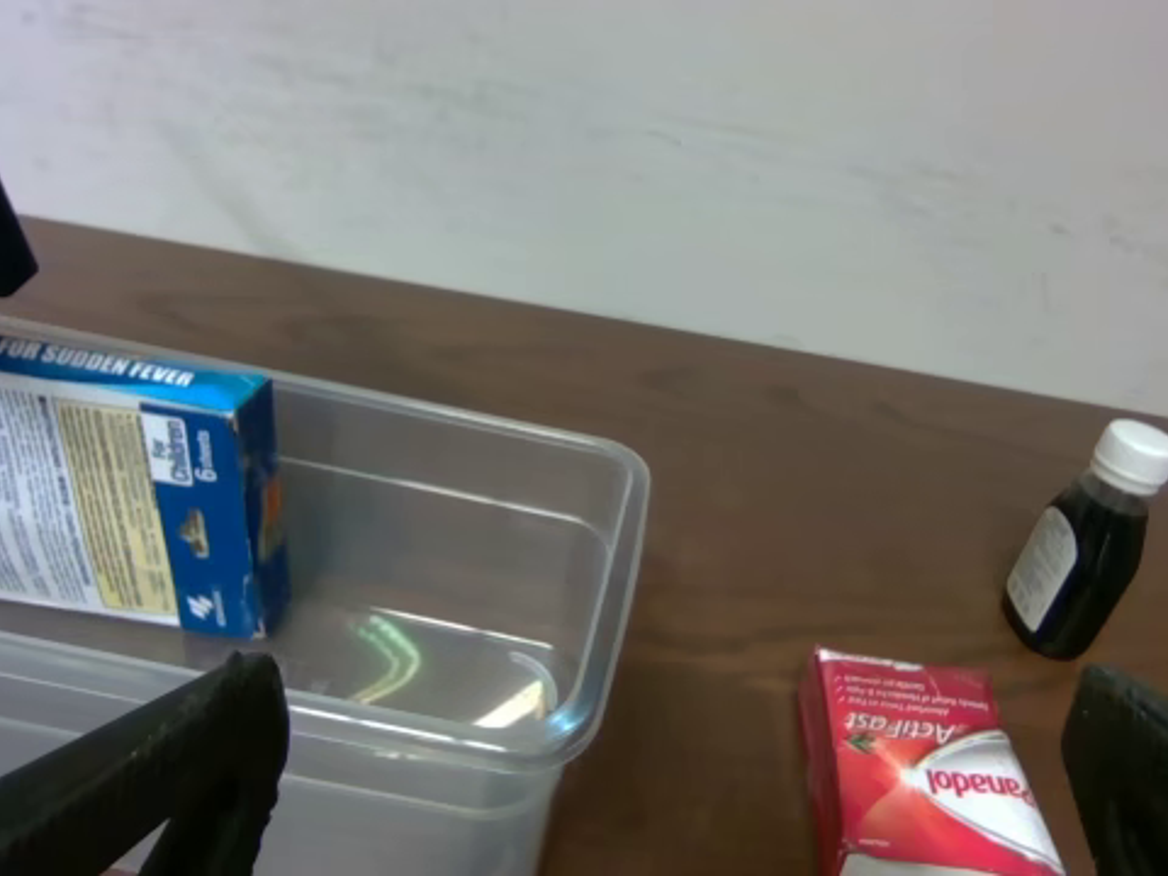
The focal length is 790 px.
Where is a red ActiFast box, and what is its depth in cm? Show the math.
Location: (921, 799)
Endpoints: (809, 761), (1015, 761)
Apparent size = 1015 − 809 = 206 px
True size ≈ 6.9 cm
Distance = focal length × true size ÷ apparent size = 790 × 6.9 ÷ 206 = 26.5 cm
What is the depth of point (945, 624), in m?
0.38
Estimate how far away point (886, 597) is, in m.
0.39
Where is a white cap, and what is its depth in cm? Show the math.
Location: (1137, 451)
Endpoints: (1119, 488), (1150, 427)
Apparent size = √((1150 − 1119)² + (488 − 427)²) = 68 px
True size ≈ 2.9 cm
Distance = focal length × true size ÷ apparent size = 790 × 2.9 ÷ 68 = 33.7 cm
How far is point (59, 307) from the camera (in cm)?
47.9
